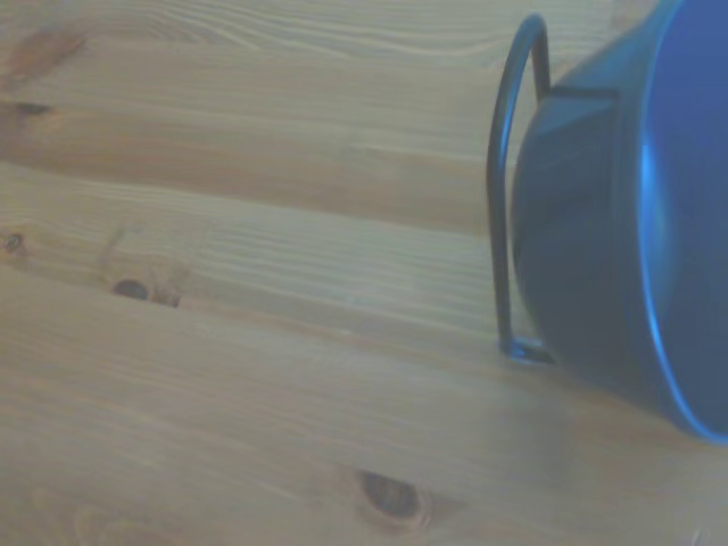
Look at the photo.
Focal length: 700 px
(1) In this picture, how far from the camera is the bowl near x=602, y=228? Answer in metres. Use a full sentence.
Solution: The camera is separated from the bowl near x=602, y=228 by 0.171 m.
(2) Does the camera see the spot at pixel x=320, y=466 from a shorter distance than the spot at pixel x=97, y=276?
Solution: Yep.
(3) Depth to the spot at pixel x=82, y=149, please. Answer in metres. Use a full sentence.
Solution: The distance from the camera to the spot at pixel x=82, y=149 comes out to 0.370 m.
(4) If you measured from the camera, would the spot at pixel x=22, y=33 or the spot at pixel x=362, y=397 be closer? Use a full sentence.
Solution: Comparing the spot at pixel x=22, y=33 with the spot at pixel x=362, y=397, the nearer to the camera is the spot at pixel x=362, y=397.
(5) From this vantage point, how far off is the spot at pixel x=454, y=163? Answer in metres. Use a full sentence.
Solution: From the viewpoint of this photo, the spot at pixel x=454, y=163 is 0.311 m away.
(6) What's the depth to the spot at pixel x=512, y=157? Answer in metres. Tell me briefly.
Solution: The depth of the spot at pixel x=512, y=157 is 0.304 m.
